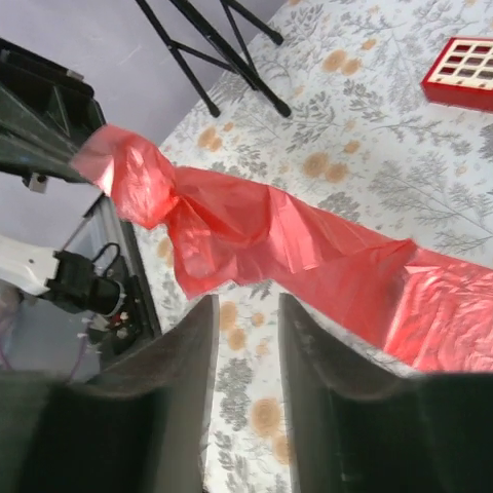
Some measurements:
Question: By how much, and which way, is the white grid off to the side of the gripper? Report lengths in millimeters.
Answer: 231 mm to the right

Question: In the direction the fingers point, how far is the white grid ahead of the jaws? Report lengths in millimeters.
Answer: 335 mm

